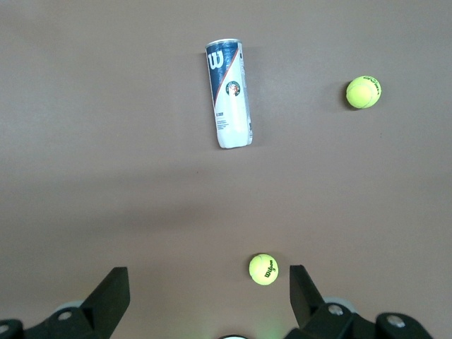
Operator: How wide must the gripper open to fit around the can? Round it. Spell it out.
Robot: seven centimetres
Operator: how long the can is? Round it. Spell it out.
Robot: twenty-one centimetres
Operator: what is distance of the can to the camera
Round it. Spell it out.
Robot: fifty-two centimetres
